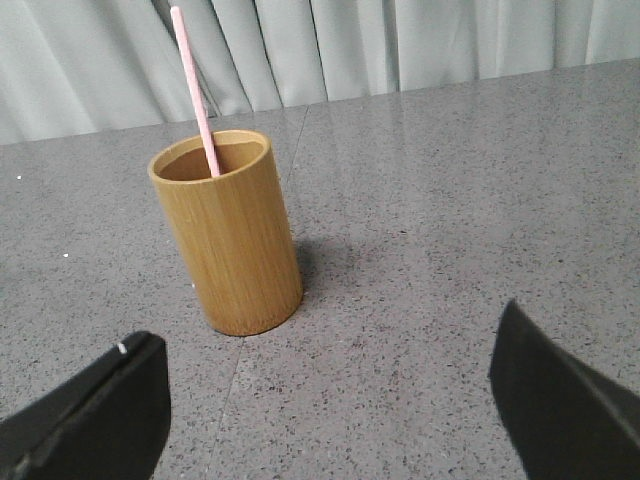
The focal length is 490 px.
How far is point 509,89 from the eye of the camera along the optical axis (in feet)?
2.211

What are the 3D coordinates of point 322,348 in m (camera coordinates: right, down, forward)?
(0.004, 0.084, 0.344)

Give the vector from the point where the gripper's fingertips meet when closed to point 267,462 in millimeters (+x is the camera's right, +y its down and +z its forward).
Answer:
(-31, 101, 165)

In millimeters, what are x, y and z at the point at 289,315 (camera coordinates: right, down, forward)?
(-21, 66, 374)

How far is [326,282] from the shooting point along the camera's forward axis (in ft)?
1.319

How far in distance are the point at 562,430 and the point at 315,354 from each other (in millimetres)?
264

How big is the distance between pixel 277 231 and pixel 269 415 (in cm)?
11.8

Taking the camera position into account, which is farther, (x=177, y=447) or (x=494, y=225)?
(x=494, y=225)

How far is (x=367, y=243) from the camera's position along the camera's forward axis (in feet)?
1.434

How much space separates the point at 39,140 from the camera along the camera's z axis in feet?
2.731

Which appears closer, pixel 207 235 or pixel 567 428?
pixel 567 428

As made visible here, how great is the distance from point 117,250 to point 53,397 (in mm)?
440

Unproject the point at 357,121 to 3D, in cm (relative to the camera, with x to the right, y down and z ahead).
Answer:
(5.6, -14.6, 67.2)

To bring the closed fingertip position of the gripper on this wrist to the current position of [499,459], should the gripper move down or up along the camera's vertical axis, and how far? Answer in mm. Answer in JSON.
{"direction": "down", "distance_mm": 89}

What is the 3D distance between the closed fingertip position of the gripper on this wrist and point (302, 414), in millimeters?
204

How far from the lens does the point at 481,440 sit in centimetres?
27.1

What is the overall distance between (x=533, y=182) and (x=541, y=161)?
4.3cm

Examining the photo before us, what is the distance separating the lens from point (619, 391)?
8.2 centimetres

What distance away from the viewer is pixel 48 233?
1.811 ft

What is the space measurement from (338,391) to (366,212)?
209 mm

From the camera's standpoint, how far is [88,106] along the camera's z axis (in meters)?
0.792

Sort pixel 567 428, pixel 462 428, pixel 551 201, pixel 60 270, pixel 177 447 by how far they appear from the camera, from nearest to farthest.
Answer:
1. pixel 567 428
2. pixel 462 428
3. pixel 177 447
4. pixel 551 201
5. pixel 60 270

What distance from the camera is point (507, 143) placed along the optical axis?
54.8 cm

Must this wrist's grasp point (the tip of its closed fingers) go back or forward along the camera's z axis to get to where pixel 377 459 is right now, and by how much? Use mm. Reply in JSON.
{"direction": "forward", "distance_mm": 156}

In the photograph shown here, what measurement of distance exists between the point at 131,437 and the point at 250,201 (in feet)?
0.730

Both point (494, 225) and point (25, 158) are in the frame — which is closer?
point (494, 225)

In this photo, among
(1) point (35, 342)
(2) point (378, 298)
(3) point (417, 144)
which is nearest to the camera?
(2) point (378, 298)
